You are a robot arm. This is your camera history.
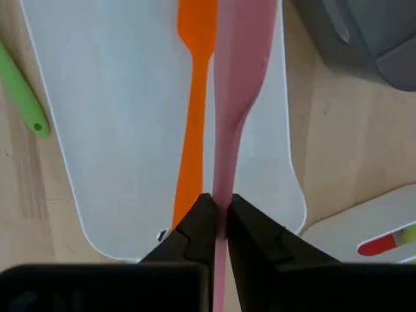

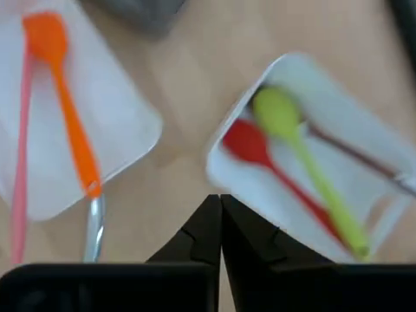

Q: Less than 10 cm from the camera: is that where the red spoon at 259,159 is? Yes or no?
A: No.
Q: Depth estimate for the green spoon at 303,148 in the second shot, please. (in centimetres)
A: 29.7 cm.
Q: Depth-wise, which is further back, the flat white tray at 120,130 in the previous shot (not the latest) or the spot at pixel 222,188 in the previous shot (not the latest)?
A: The flat white tray at 120,130 in the previous shot (not the latest).
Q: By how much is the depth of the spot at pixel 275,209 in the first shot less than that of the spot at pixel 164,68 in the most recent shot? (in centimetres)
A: 12.2 cm.
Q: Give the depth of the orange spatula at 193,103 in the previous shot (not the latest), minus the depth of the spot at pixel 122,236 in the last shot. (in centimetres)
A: -12.9 cm.
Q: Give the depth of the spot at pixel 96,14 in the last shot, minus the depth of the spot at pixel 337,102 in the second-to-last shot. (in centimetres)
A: 5.9 cm.
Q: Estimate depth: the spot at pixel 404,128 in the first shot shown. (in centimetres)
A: 23.4 cm.
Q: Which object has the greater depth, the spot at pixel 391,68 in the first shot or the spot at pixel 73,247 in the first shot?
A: The spot at pixel 73,247 in the first shot.
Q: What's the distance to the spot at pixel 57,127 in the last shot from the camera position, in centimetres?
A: 28.5 cm.
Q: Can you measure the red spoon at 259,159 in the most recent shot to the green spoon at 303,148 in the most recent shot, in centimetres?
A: 4.6 cm.
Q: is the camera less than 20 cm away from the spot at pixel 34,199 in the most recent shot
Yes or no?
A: No.
